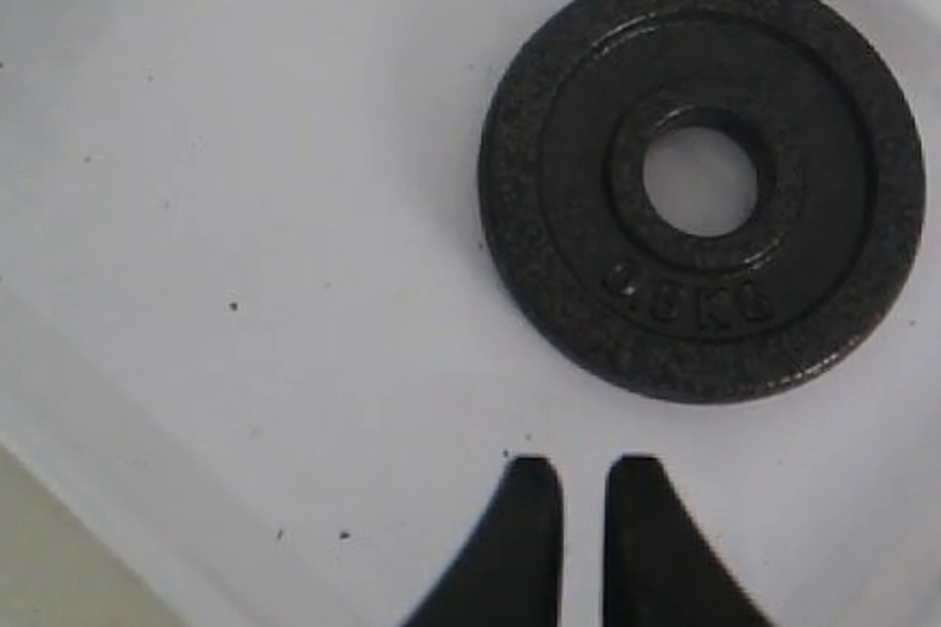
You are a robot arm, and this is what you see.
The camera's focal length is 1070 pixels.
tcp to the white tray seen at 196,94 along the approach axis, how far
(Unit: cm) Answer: 12.3
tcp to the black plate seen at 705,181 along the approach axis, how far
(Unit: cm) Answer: 11.7
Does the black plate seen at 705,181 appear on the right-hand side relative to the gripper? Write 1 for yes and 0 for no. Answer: 1
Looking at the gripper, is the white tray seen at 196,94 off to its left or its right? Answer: left
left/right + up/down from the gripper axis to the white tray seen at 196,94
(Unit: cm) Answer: left by 8.4 / up by 2.2
